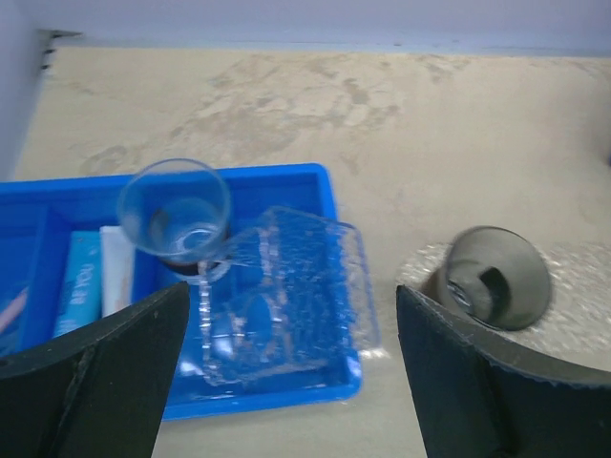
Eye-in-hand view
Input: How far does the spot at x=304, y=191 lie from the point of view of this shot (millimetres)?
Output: 361 millimetres
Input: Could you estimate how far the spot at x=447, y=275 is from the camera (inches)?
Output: 10.7 inches
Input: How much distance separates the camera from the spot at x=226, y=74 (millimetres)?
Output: 489 millimetres
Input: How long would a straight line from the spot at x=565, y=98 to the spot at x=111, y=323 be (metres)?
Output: 0.617 metres
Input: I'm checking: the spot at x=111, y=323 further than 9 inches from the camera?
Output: no
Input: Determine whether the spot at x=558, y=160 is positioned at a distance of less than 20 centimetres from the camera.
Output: no
